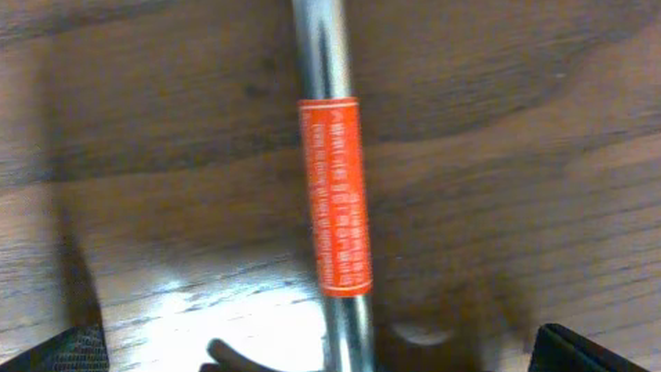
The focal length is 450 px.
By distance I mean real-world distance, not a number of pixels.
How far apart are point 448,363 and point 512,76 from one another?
0.205ft

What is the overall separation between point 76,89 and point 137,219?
2.7cm

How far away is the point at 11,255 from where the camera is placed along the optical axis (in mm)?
90

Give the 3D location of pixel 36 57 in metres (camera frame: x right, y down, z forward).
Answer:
(-0.055, -0.024, 0.082)

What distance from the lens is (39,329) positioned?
94 mm

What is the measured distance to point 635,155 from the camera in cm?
9.2

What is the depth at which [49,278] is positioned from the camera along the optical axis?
9.2cm

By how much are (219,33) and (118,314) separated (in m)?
0.062

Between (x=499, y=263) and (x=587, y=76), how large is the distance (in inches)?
1.60

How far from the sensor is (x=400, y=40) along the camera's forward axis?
85 millimetres

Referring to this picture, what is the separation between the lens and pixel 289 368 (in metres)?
0.099

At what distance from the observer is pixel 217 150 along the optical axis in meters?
0.088

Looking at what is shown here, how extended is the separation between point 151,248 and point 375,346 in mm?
53

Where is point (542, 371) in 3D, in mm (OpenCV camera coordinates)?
(43, 38, 91)

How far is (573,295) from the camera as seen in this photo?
0.098 meters

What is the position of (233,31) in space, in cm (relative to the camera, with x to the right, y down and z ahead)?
(-1.8, -2.9, 8.3)

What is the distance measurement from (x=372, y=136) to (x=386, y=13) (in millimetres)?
23

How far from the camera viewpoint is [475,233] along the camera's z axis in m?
0.094
